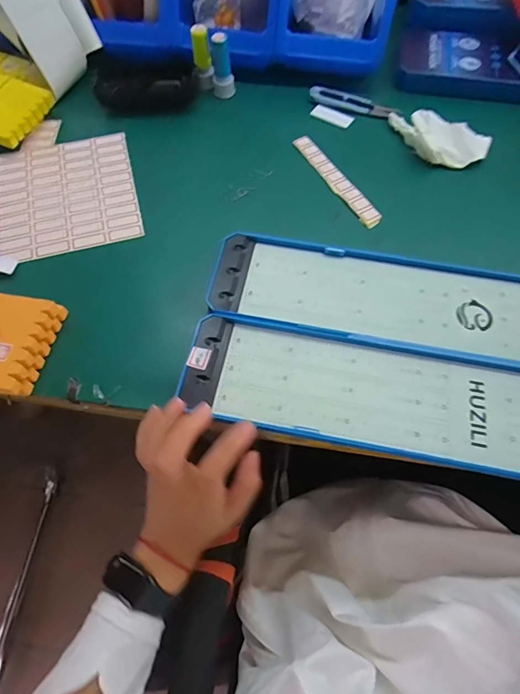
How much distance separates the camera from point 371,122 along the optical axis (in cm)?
48.3

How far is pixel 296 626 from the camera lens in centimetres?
35.5

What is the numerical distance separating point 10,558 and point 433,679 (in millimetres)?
1164

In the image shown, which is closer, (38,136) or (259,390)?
(259,390)

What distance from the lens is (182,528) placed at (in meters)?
0.34

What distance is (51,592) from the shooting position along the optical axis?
0.94 meters

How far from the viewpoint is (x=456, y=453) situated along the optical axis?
12.07 inches

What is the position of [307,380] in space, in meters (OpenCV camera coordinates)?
(0.038, 0.027, 0.335)

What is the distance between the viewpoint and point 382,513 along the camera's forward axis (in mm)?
401

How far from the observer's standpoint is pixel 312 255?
1.278ft

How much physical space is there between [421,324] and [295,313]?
10.6cm

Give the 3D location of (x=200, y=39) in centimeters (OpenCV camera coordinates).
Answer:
(-6.5, -33.9, 46.9)

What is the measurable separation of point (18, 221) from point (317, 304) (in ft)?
0.99

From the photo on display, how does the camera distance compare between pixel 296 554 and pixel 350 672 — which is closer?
pixel 350 672

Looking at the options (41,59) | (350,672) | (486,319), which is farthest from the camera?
(41,59)

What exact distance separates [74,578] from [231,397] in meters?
0.90

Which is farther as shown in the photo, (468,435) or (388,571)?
(388,571)

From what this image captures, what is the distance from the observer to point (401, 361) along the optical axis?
0.34m

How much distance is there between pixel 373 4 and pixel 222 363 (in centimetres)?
50.8

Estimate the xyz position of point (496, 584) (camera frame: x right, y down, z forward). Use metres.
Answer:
(0.189, 0.190, 0.340)

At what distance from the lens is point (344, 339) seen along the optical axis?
347 mm

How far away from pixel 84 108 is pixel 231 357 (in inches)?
14.71

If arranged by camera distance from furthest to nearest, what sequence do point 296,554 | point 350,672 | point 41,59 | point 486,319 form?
point 41,59
point 296,554
point 486,319
point 350,672
